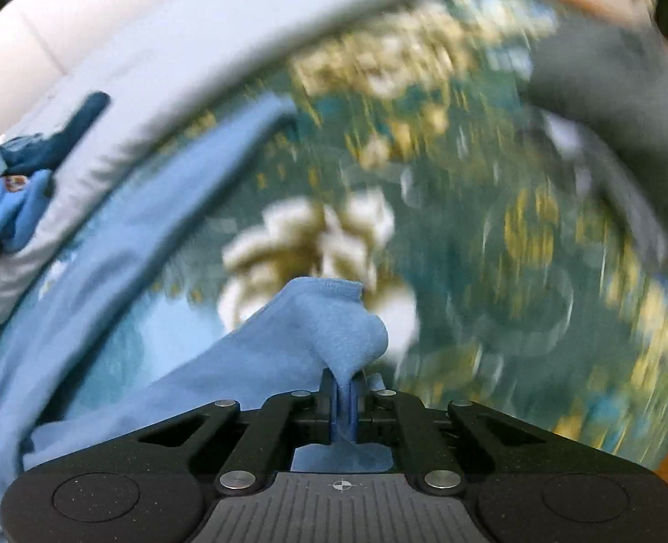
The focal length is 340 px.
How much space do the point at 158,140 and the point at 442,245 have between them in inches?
15.04

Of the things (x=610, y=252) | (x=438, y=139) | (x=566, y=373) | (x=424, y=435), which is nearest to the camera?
(x=424, y=435)

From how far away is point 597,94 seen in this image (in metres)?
0.170

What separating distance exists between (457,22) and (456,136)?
29.1 cm

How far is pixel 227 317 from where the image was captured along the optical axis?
0.256 metres

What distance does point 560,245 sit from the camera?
8.70 inches

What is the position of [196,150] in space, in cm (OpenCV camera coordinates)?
(-15.2, -13.7, 34.7)

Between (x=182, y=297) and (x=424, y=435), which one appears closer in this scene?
(x=424, y=435)

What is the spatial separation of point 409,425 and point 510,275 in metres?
0.181

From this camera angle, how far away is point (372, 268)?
24.6 centimetres

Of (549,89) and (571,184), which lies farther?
(571,184)

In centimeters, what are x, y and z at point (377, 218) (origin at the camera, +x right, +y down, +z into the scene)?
(3.3, -4.1, 26.5)

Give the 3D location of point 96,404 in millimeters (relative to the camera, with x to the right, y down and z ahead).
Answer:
(-227, 120, 252)

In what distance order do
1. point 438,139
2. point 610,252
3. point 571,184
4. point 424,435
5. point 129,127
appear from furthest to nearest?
point 129,127
point 438,139
point 571,184
point 610,252
point 424,435

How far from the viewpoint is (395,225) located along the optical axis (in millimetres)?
258

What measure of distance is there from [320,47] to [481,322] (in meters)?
0.428

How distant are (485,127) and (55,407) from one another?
0.529m

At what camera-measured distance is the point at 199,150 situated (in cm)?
34.4

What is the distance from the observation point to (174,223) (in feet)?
1.002

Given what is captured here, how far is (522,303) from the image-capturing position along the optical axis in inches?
8.26

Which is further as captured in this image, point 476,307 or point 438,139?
point 438,139

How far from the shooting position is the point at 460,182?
262mm

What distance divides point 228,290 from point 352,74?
0.955 feet
